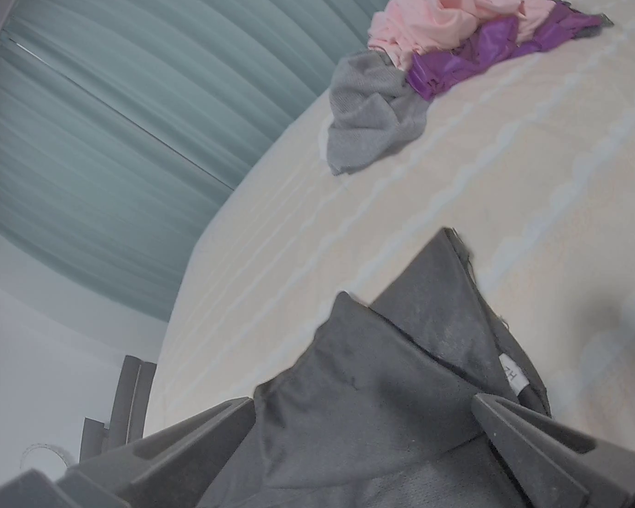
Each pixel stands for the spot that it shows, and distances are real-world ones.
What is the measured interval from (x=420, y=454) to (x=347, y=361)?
7.7 cm

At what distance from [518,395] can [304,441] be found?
142 mm

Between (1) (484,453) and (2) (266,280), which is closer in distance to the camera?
(1) (484,453)

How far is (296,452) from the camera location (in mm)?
138

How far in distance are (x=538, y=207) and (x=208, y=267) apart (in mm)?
813

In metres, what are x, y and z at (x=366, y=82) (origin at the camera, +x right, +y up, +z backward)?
(0.052, 0.212, -0.259)

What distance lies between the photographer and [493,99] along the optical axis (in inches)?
7.36

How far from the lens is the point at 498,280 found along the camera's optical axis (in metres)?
0.11

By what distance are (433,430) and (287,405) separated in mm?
118

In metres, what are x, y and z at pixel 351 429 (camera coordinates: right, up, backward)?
(0.018, -0.107, -0.122)

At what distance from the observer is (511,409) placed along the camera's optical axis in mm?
54

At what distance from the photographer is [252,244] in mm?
484

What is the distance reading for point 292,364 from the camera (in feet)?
0.69

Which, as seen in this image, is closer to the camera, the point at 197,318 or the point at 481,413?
the point at 481,413

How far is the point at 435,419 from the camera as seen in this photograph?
0.288 feet

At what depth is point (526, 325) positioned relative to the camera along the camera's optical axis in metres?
0.09

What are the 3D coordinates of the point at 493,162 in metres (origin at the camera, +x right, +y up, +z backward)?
(0.135, 0.077, -0.152)

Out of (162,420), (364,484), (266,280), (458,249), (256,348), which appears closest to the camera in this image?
(364,484)

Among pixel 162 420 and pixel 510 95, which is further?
pixel 162 420

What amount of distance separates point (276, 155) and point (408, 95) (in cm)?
67.7

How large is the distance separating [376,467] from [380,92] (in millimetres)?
354

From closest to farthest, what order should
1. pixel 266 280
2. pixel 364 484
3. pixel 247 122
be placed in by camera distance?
pixel 364 484 < pixel 266 280 < pixel 247 122

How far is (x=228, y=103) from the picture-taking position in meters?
1.25
